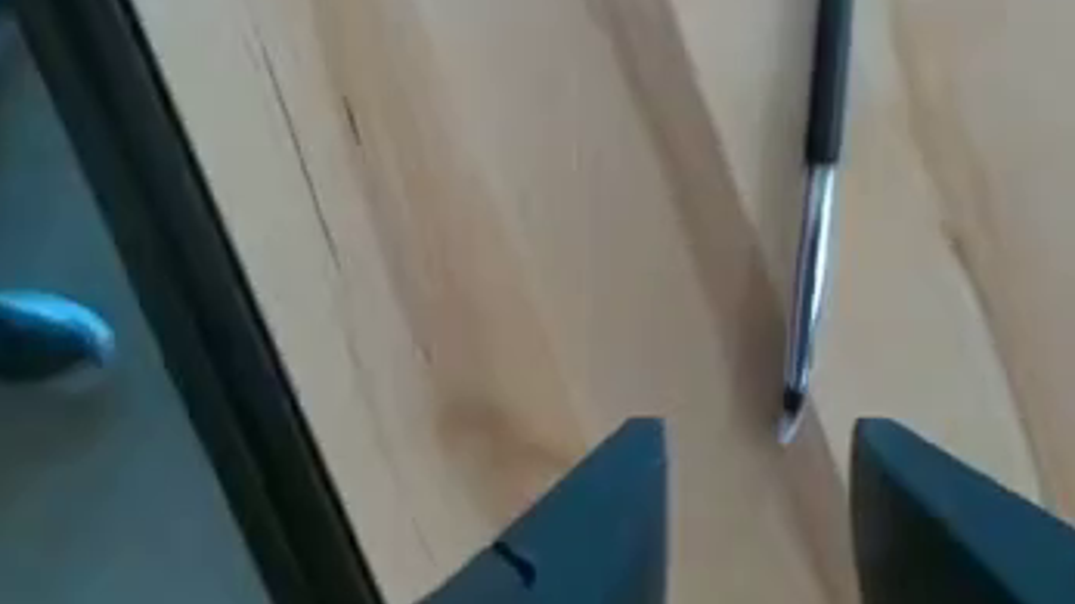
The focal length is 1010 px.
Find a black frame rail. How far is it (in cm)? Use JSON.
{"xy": [134, 159], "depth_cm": 19.6}
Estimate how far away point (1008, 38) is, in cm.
18.8
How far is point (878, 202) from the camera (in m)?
0.19
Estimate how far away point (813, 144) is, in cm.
19.0
